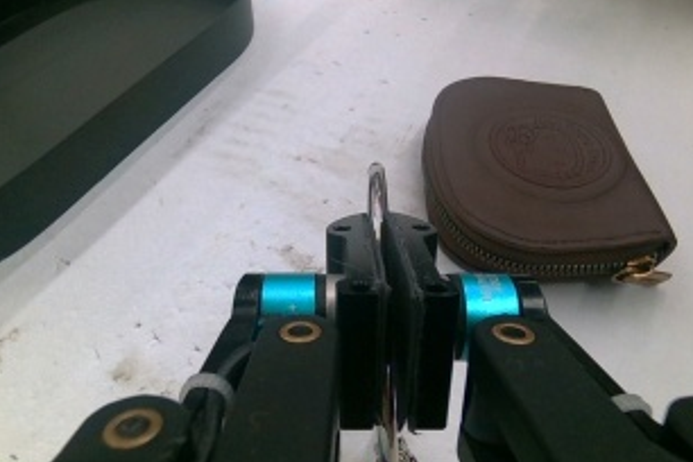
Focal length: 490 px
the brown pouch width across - 85 millimeters.
